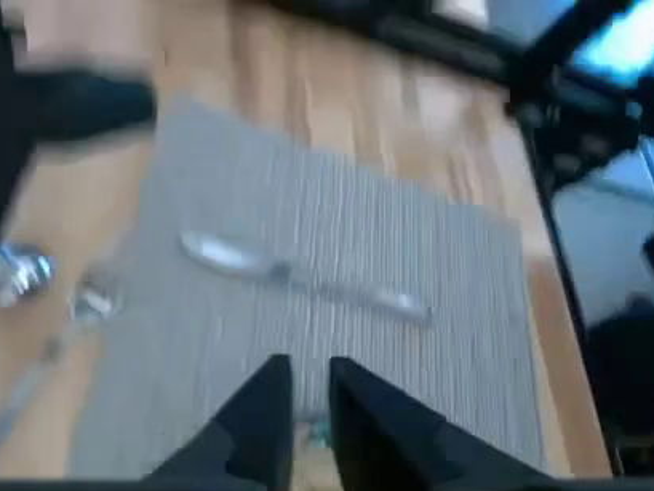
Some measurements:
distance from fingertips to the knife seen at (226, 256): 11.0 inches.
the placemat seen at (240, 184) side relative to gripper (left/right): Left.
axial distance tip to the placemat seen at (240, 184): 12.7 inches.
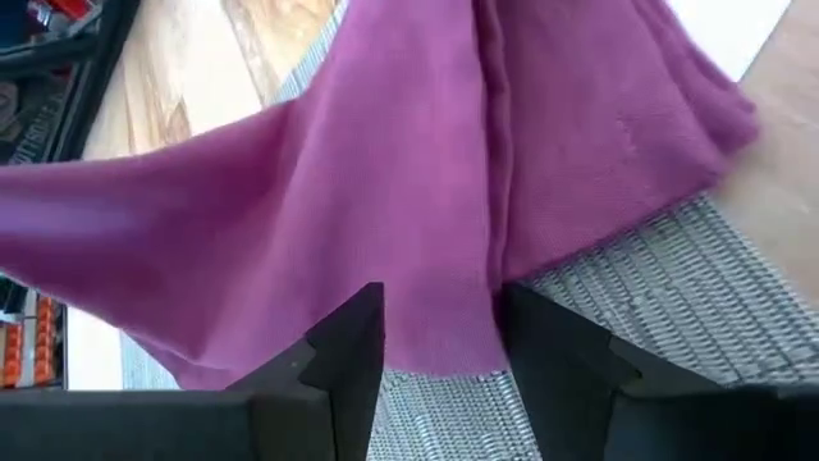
distance from fingertips to the magenta cloth seen at (502, 127): 1.9 inches.
